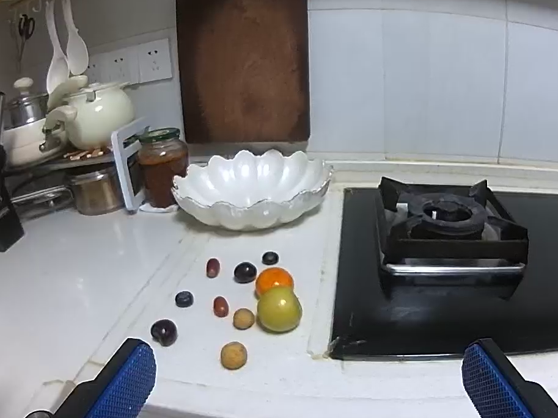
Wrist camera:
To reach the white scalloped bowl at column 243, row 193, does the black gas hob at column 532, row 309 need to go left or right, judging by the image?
left
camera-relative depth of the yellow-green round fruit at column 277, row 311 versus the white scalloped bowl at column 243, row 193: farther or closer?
closer
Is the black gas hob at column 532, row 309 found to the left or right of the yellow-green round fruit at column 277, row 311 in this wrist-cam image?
right
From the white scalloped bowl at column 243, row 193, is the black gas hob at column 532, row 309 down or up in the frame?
down
